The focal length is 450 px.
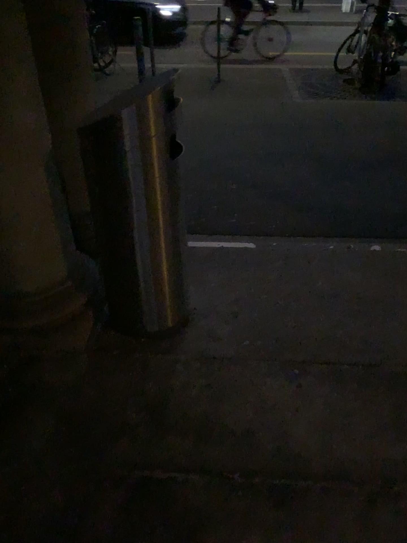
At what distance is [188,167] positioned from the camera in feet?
13.0

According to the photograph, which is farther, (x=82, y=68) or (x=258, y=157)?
(x=258, y=157)

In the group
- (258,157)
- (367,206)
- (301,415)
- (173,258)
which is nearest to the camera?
(301,415)

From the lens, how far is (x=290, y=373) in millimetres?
1792

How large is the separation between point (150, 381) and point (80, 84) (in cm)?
139

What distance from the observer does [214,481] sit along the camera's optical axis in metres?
1.43

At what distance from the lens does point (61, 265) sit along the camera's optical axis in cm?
189

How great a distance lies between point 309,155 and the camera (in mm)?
4254

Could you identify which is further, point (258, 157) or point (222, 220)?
point (258, 157)

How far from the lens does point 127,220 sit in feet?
5.39

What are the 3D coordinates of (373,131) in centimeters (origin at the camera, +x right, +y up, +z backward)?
(185, 145, -487)

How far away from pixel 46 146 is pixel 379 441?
157 centimetres

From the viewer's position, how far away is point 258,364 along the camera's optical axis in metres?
1.83

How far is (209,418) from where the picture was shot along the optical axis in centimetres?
163

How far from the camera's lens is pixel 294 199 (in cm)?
345

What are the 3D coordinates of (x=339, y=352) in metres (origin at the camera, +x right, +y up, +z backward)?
(0.57, -0.36, -1.88)

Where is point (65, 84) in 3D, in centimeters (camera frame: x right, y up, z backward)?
(-63, 83, -206)

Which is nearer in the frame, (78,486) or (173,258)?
(78,486)

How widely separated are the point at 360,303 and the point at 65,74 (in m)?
1.73

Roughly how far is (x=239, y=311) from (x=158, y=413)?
655 mm

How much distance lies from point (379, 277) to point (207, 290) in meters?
0.89

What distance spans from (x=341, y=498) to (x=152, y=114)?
136cm

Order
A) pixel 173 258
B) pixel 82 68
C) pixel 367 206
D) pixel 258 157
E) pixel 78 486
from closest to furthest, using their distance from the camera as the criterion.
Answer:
pixel 78 486 < pixel 173 258 < pixel 82 68 < pixel 367 206 < pixel 258 157
